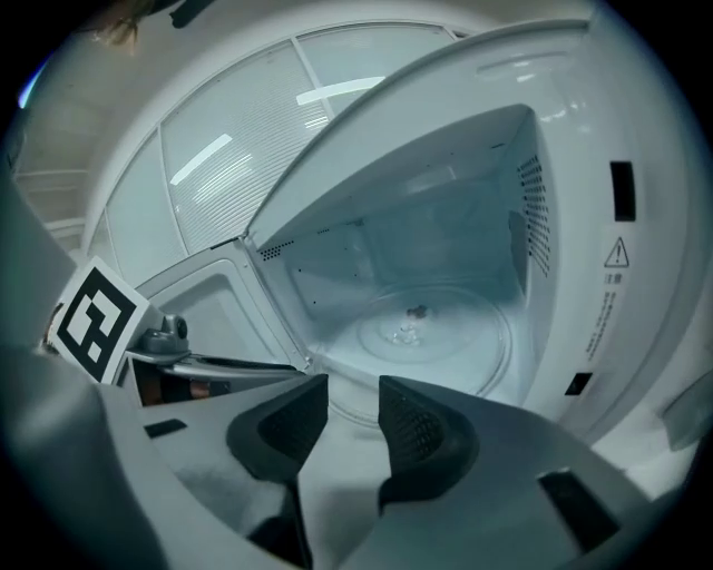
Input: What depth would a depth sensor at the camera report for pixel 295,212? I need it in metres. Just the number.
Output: 0.124
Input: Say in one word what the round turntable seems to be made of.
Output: glass
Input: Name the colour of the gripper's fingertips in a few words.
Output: black
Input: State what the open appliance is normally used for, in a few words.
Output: heating food
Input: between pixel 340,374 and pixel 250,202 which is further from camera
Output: pixel 250,202
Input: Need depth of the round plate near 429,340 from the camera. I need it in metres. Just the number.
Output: 0.193
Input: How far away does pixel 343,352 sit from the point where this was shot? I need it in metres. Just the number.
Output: 0.231
